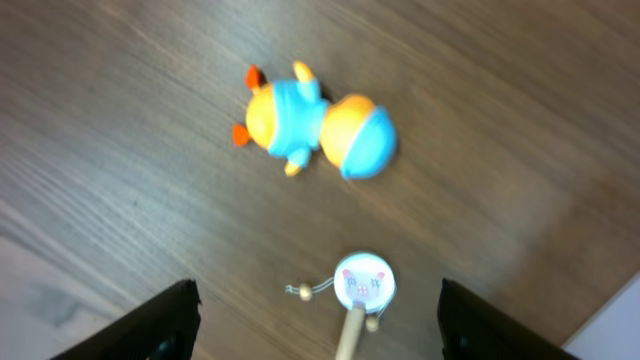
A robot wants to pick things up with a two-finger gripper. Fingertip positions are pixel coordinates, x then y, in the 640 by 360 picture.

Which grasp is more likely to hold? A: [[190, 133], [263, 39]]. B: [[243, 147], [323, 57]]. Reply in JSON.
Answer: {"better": "B", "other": "misses"}

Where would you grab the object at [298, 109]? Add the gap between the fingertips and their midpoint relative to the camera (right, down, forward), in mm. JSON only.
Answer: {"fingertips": [[265, 162], [334, 79]], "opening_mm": 79, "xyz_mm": [-16, -43, 239]}

